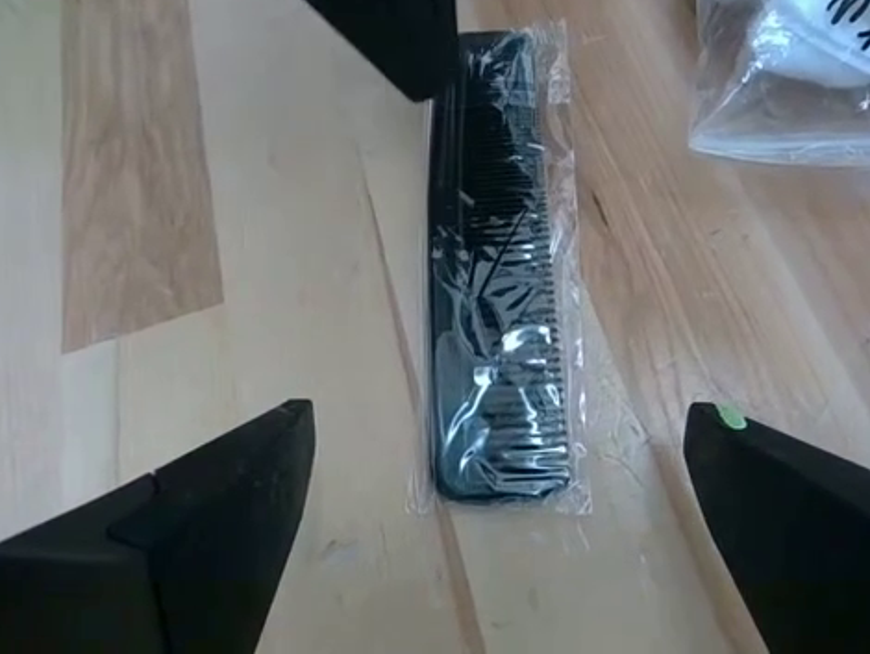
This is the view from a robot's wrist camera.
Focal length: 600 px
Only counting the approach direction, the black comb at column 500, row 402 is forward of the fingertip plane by 0.022 m.
